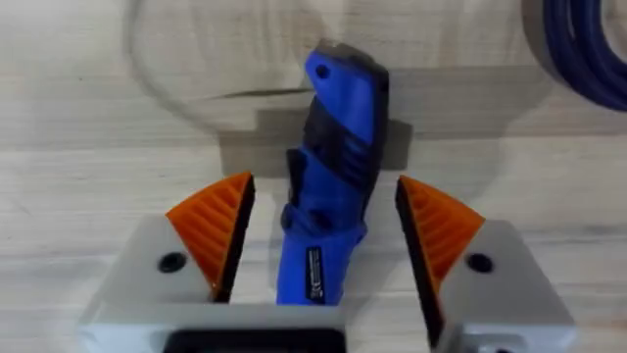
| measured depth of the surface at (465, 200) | 25 centimetres |
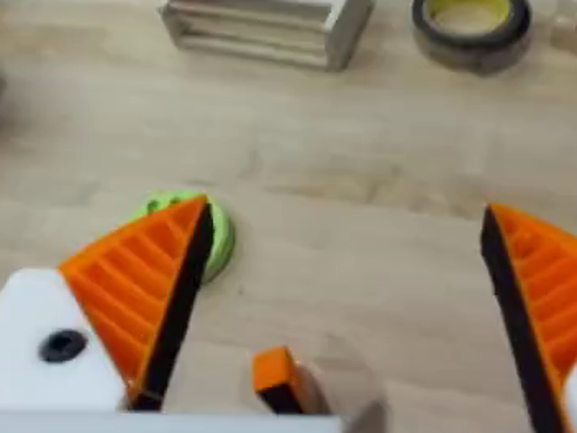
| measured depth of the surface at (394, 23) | 60 centimetres |
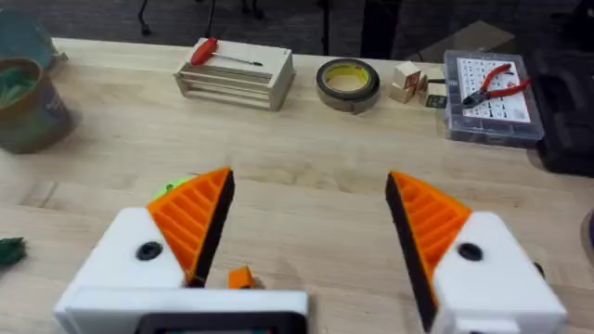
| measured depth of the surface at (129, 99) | 63 centimetres |
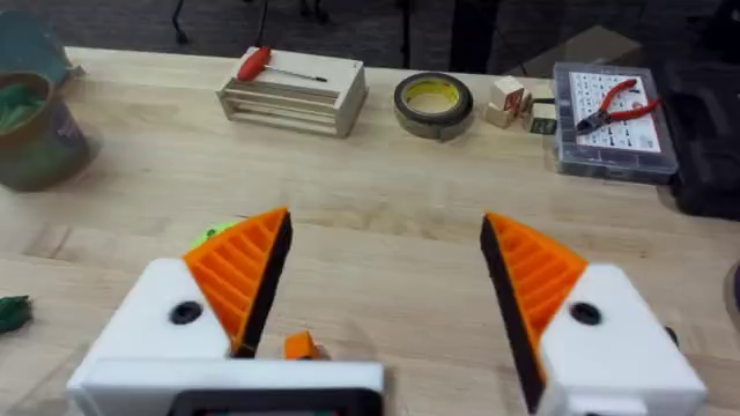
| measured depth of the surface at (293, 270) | 47 centimetres |
